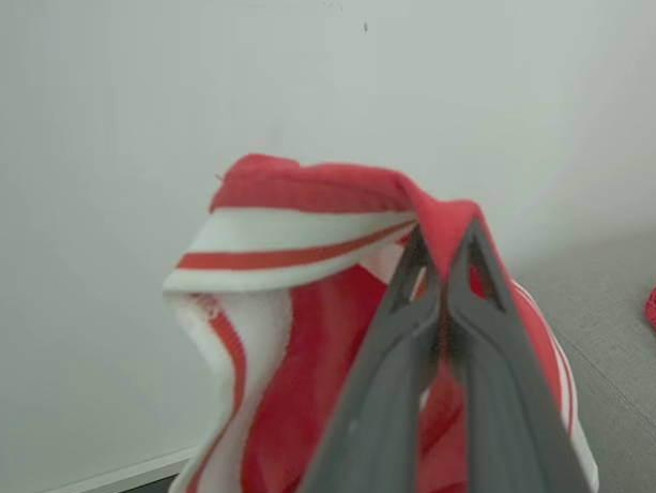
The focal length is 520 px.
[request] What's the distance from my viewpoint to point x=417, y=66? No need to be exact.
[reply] about 22in
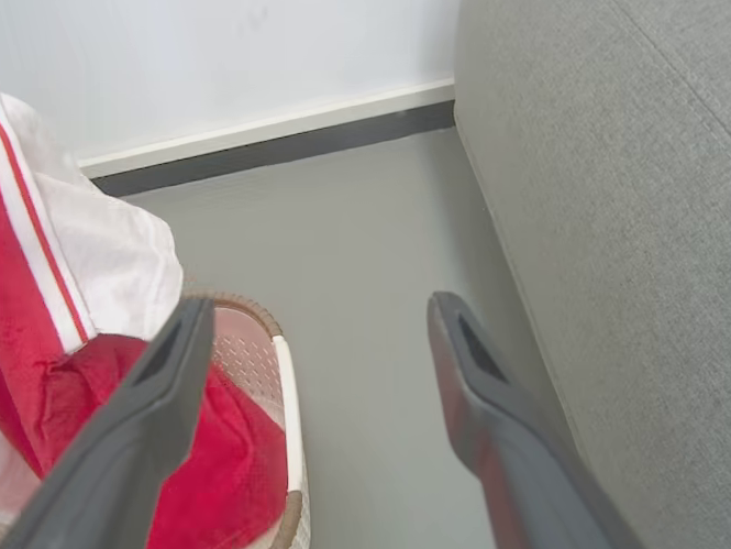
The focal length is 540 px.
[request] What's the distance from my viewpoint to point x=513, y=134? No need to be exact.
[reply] about 16in
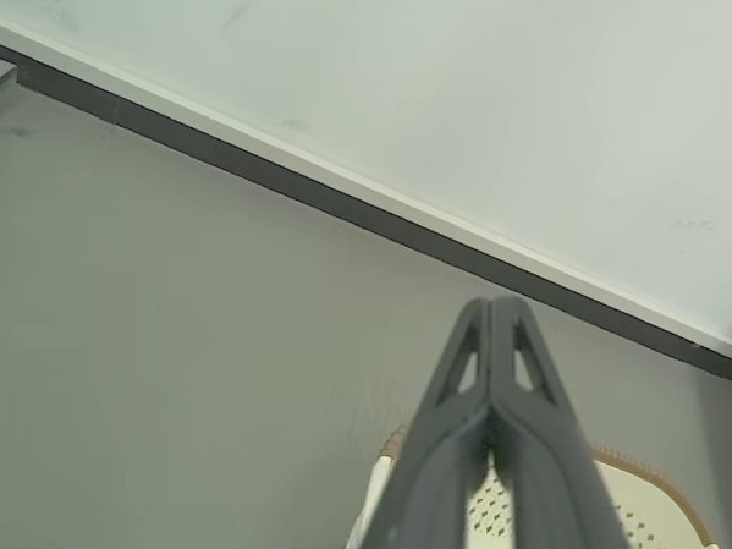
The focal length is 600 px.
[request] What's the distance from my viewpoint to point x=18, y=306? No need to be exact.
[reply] about 23in
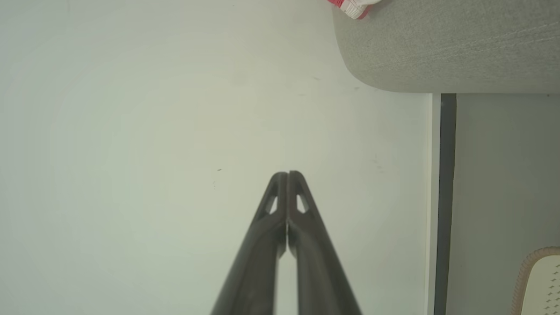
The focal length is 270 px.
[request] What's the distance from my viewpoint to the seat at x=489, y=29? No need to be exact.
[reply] about 7in
